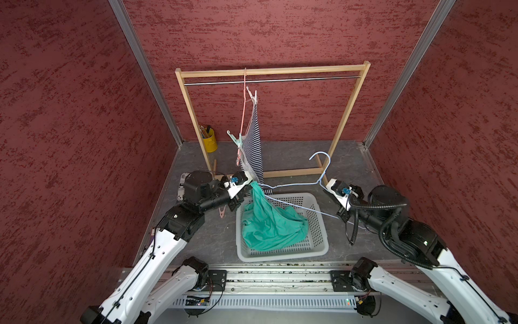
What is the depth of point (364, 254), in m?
0.824
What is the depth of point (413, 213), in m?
0.885
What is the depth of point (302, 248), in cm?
82.9
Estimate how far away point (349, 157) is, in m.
1.167
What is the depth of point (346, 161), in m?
1.152
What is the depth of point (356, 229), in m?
0.496
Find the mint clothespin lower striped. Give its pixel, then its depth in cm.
(239, 142), 60.7 cm
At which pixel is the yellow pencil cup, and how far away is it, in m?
(211, 146), 1.123 m
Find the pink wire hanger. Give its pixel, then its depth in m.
(238, 157), 0.595 m
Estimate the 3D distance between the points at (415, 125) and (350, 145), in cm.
37.4
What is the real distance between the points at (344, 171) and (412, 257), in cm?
71.3
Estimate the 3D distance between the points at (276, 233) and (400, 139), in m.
0.767
